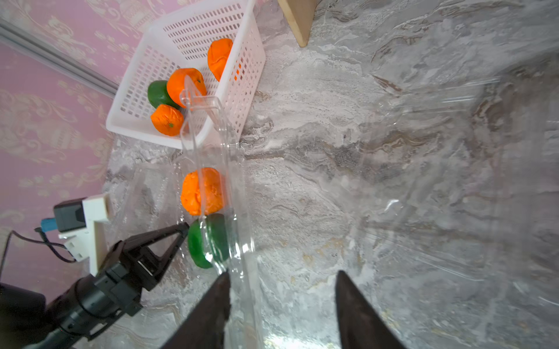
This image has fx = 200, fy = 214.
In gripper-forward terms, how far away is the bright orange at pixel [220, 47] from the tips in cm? about 37.1 cm
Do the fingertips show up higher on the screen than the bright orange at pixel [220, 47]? no
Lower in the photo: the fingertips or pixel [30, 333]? pixel [30, 333]
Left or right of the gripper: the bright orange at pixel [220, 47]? left
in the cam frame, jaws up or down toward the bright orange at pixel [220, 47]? up
